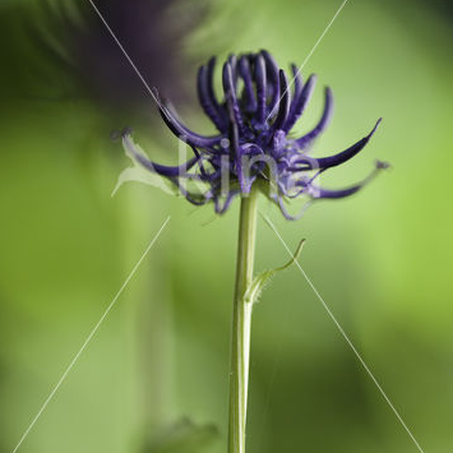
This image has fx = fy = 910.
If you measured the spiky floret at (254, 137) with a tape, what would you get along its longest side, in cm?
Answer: 3.3
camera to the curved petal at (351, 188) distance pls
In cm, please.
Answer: 12.7
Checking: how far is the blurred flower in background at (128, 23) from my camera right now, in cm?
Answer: 13.0
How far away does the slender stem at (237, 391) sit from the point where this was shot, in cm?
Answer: 11.3
